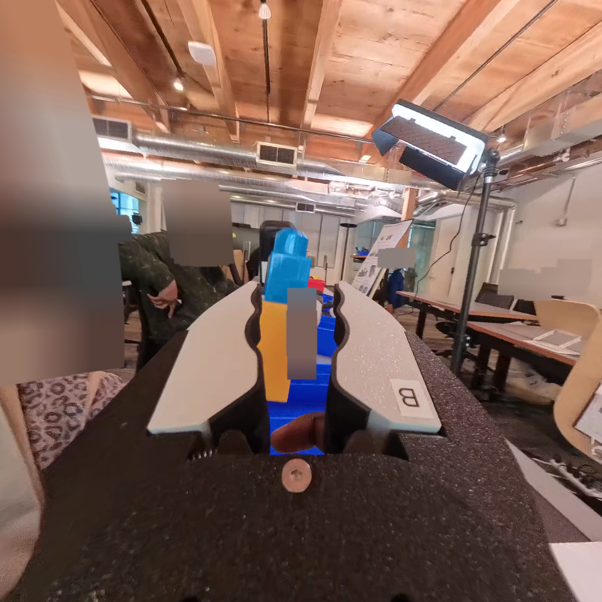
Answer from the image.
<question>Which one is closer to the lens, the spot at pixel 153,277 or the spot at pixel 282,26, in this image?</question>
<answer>spot at pixel 153,277</answer>
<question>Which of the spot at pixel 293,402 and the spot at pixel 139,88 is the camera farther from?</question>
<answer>spot at pixel 139,88</answer>
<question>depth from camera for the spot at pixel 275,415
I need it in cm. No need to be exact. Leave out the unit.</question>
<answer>56</answer>
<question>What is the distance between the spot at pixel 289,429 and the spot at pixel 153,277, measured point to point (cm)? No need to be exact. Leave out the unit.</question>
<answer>113</answer>
